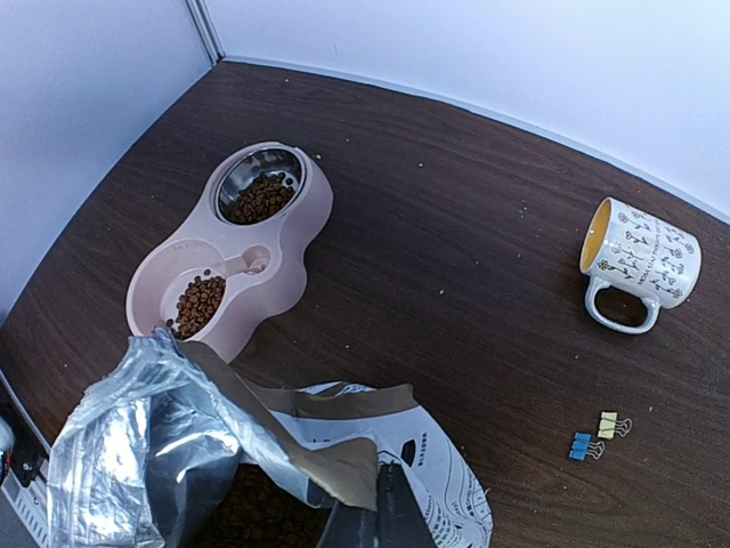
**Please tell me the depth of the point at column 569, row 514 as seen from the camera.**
about 28.2 cm

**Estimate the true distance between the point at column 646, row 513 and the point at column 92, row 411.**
about 44.9 cm

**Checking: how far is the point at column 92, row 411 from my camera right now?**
about 9.5 cm

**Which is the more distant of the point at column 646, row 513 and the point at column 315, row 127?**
the point at column 315, row 127

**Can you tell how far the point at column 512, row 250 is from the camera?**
about 41.6 cm

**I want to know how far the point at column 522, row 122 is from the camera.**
about 51.2 cm

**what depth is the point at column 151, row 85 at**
about 60.5 cm

